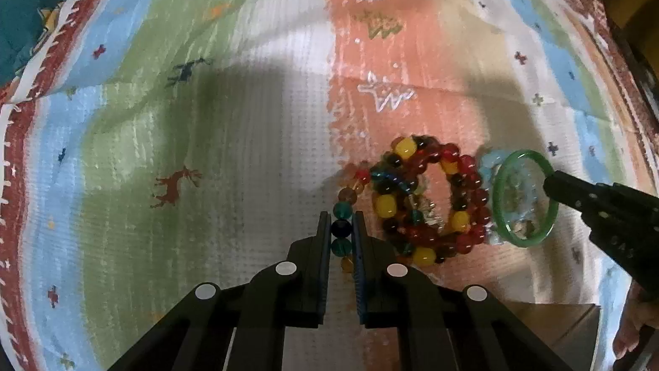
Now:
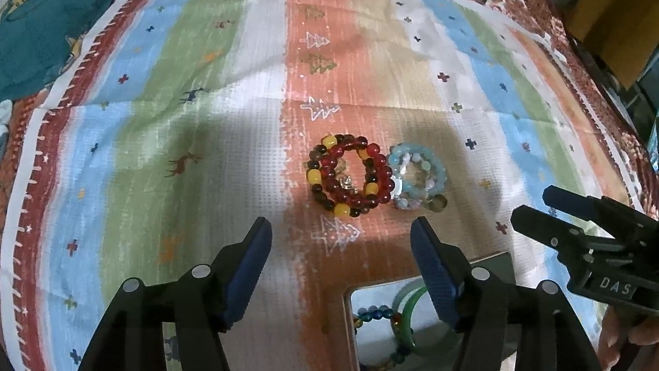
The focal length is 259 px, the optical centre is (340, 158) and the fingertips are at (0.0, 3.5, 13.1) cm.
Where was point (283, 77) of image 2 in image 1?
[329, 41]
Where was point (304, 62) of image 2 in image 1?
[359, 21]
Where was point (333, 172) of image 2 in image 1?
[412, 198]
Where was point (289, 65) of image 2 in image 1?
[338, 24]
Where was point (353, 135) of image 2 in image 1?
[437, 139]
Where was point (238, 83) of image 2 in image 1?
[260, 49]
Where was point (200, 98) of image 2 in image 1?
[198, 74]
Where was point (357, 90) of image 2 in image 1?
[431, 66]
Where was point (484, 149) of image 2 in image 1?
[565, 156]
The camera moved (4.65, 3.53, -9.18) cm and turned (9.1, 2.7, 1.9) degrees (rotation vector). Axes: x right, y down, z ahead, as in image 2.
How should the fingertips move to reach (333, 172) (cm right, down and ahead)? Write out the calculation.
Match in image 1: (412, 198)
Lens distortion: small
With the camera's turn undone = (412, 198) rotated by (-9.1, -2.7, -1.9) degrees = (403, 238)
Parallax in x = 403 - 333 = 70 px
Pixels from centre = 403 - 340 = 63 px
Depth = (focal length * move right - pixels from centre * move ahead) / parallax = (259 * 4.65 - 63 * (-9.18)) / 70 = (1204.35 - (-578.34)) / 70 = 1782.69 / 70 = 25.5 cm
Right of the camera = (x - centre x) * depth / focal length = (333 - 340) * 25.5 / 259 = -0.7 cm
Down from the camera = (y - centre y) * depth / focal length = (172 - 158) * 25.5 / 259 = 1.4 cm
Offset = (right, down, depth) - fingertips = (-0.7, 1.4, 25.5) - (0.0, 3.5, 13.1) = (-0.7, -2.1, 12.4) cm
If I closed now, would that point be between the fingertips? no
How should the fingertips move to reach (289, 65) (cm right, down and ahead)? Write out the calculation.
Match in image 1: (338, 24)
Lens distortion: too large to triangulate
Depth by eye ≈ 29.0 cm
Right of the camera ≈ -6.1 cm
Down from the camera ≈ -10.9 cm
Offset = (right, down, depth) - fingertips = (-6.1, -10.9, 29.0) - (0.0, 3.5, 13.1) = (-6.1, -14.4, 15.9) cm
If I closed now, would that point be between the fingertips? no
